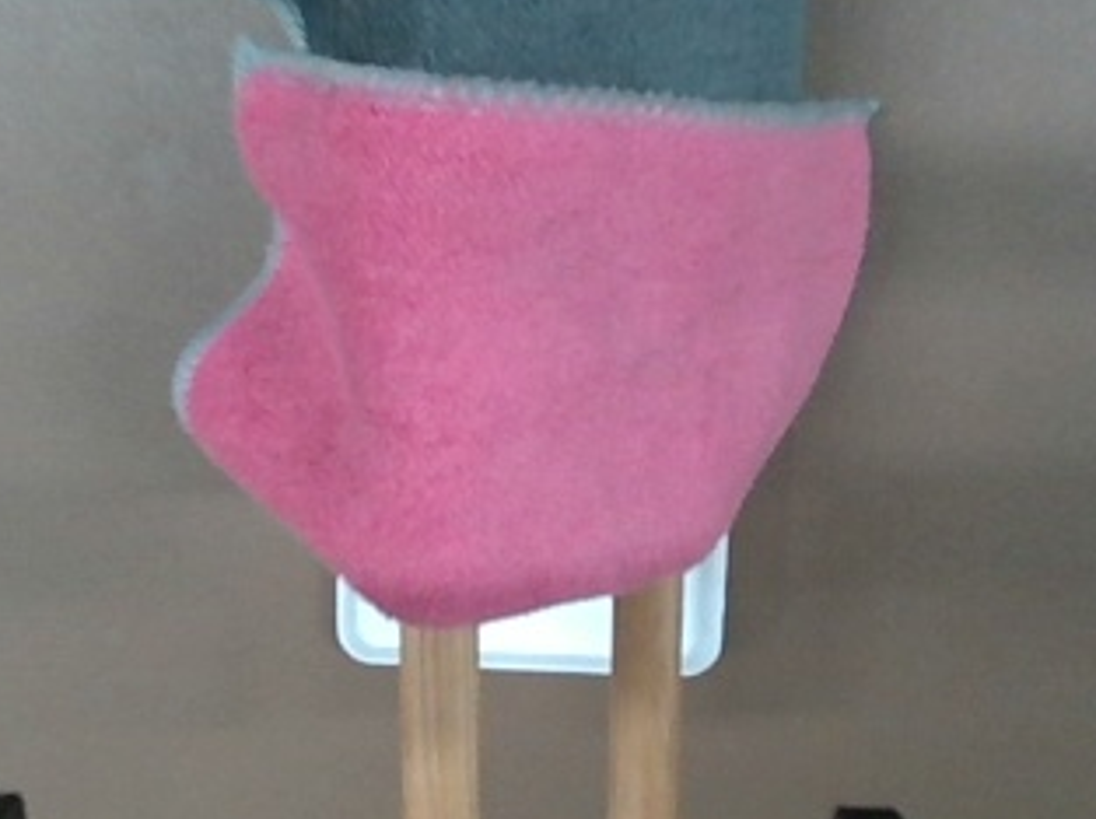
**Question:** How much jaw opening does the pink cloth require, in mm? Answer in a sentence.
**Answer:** It's about 120 millimeters across.

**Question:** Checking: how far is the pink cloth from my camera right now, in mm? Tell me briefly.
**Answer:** 232 millimeters.

